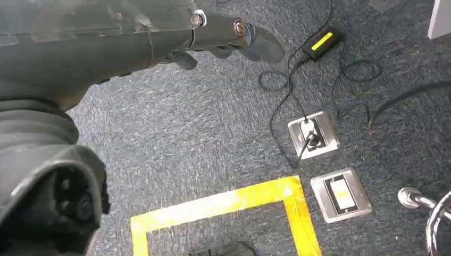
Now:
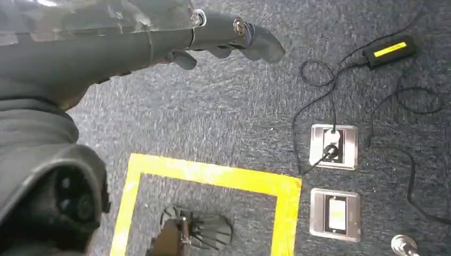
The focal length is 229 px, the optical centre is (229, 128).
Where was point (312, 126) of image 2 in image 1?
[288, 124]
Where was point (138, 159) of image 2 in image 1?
[139, 220]
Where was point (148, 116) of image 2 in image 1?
[137, 175]
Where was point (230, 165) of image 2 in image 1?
[229, 188]
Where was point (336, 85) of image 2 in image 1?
[293, 83]
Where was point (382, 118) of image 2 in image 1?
[341, 96]
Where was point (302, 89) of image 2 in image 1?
[267, 98]
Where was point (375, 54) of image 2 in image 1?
[312, 48]
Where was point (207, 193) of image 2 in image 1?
[217, 226]
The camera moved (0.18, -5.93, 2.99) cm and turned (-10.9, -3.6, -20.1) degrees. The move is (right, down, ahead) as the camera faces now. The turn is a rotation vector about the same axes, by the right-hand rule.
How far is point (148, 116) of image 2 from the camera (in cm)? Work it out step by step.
In image 1: (137, 175)
Lens distortion: small
Without the rotation = (137, 175) rotated by (10.9, 3.6, 20.1) degrees = (151, 100)
Shift in y = 100 - 116 = -16 px
Pixels from centre = 100 - 128 = -28 px
Depth = (focal length * move down - pixels from centre * move ahead) / shift = (229 * (-5.93) - (-28) * 2.99) / (-16) = (-1357.97 - (-83.72)) / (-16) = -1274.25 / (-16) = 79.6 cm
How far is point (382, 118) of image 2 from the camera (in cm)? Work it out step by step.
In image 1: (341, 96)
Lens distortion: small
Without the rotation = (341, 96) rotated by (10.9, 3.6, 20.1) degrees = (375, 96)
Shift in y = 96 - 118 = -22 px
Pixels from centre = 96 - 128 = -32 px
Depth = (focal length * move down - pixels from centre * move ahead) / shift = (229 * (-5.93) - (-32) * 2.99) / (-22) = (-1357.97 - (-95.68)) / (-22) = -1262.29 / (-22) = 57.4 cm
